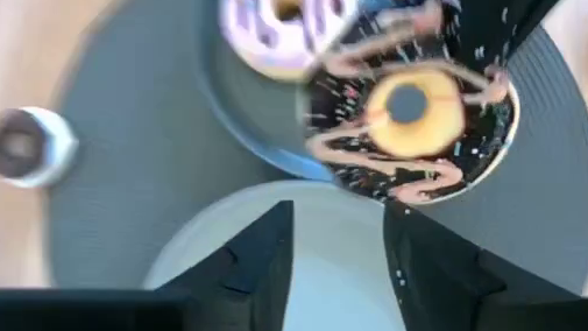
Q: What is the depth value of the pink-and-white donut at x=284, y=11? I need it in centimeters.
A: 22.6
Q: What's the distance from my viewpoint to pixel x=548, y=166? I need it in centimeters.
A: 24.2
Q: the depth at pixel x=126, y=62? I need it in centimeters.
A: 25.2
Q: How long would a straight line from pixel x=249, y=57 to the pink-and-white donut at x=284, y=11 be? I need it in centimeters.
A: 3.7
Q: Depth of pixel x=546, y=194 from the viewer? I need it in centimeters.
A: 24.0
Q: Tell me the distance from the viewpoint to pixel x=249, y=57. I need it in centimeters.
A: 21.9
